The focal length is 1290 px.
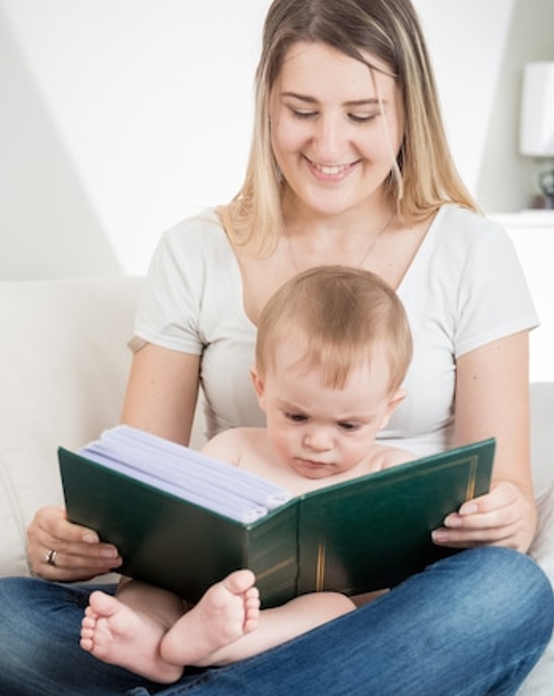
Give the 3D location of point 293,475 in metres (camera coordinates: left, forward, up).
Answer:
(-0.02, 1.51, -0.15)

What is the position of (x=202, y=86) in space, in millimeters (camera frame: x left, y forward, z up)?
(158, 2767, 555)

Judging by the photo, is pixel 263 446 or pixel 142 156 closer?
pixel 263 446

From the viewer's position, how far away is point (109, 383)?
1.94m

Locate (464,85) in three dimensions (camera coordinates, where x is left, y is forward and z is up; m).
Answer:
(-0.54, 3.76, 0.75)

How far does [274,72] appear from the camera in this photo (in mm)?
1769

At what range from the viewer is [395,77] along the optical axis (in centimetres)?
173

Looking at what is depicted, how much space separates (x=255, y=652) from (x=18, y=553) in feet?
1.51

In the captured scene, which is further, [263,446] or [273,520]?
[263,446]

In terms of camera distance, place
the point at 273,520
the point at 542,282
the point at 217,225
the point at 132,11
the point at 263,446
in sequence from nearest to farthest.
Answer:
1. the point at 273,520
2. the point at 263,446
3. the point at 217,225
4. the point at 132,11
5. the point at 542,282

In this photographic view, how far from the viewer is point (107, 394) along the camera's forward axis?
1.92 m

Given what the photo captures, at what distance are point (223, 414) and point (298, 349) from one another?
0.40m

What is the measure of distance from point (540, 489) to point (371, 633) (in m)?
0.79

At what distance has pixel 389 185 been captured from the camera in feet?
6.12

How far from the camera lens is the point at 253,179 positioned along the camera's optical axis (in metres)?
1.85

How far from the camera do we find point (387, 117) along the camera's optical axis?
1726 millimetres

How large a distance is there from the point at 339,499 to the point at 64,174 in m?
1.34

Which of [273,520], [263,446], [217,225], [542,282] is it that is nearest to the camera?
[273,520]

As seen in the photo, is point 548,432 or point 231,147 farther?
point 231,147

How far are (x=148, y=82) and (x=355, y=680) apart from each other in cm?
160

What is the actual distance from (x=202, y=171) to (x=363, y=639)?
5.37 ft

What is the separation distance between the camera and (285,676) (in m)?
1.31

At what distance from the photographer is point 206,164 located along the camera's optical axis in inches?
110
